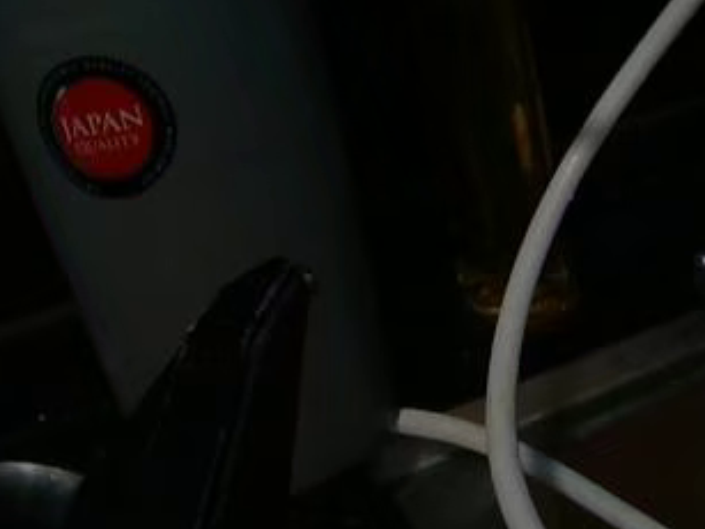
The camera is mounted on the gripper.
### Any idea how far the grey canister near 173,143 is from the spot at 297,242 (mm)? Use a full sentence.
distance from the grey canister near 173,143 to the spot at 297,242 is roughly 60 mm

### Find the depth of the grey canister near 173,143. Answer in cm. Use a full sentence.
From the viewpoint of this photo, the grey canister near 173,143 is 30.3 cm away.

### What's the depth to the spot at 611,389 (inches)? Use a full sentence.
The camera sees the spot at 611,389 at a depth of 16.8 in.

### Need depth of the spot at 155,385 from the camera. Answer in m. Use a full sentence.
Measured from the camera, the spot at 155,385 is 0.086 m away.

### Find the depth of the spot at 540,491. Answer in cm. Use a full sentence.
In this image, the depth of the spot at 540,491 is roughly 39.3 cm.

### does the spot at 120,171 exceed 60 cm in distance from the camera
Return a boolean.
false

